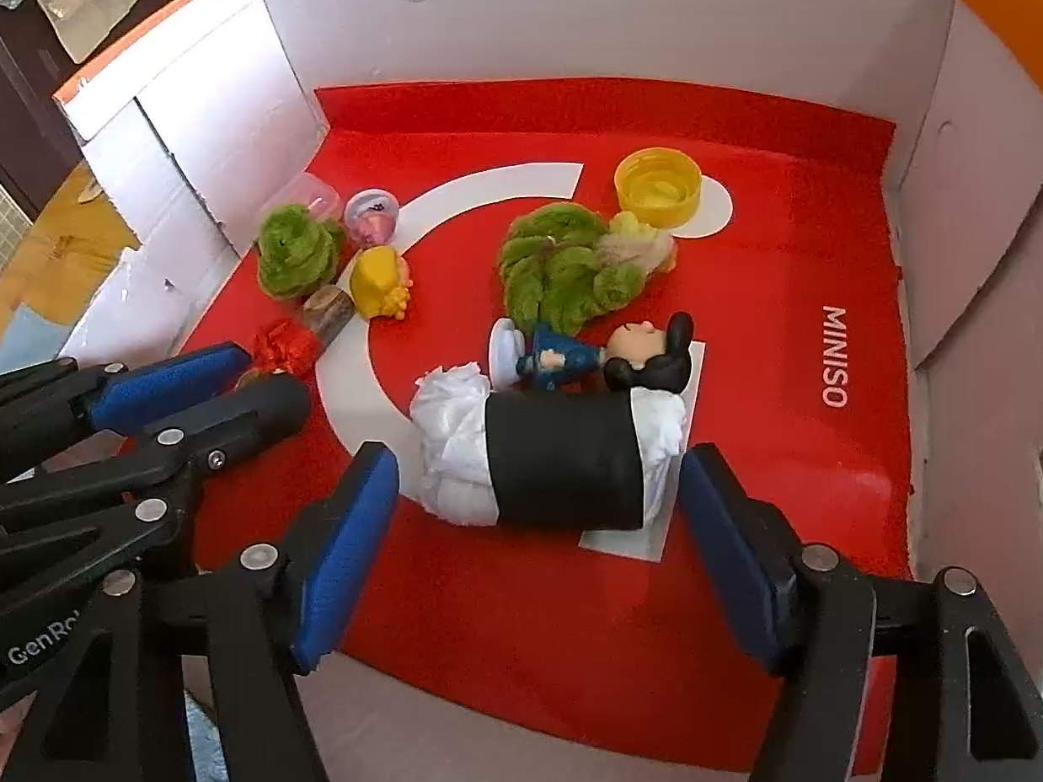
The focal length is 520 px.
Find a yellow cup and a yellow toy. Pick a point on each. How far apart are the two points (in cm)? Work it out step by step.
Yellow cup: pixel (658, 182), depth ≈ 17.4 cm
Yellow toy: pixel (382, 281), depth ≈ 15.6 cm
Difference in the image plane ≈ 9.7 cm
Depth difference = 17.4 - 15.6 = 1.8 cm
Distance = sqrt(difference in the image plane^2 + depth difference^2) = sqrt(9.7^2 + 1.8^2) = 9.9 cm
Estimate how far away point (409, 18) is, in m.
0.183
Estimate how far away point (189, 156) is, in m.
0.170
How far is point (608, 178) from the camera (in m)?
0.191
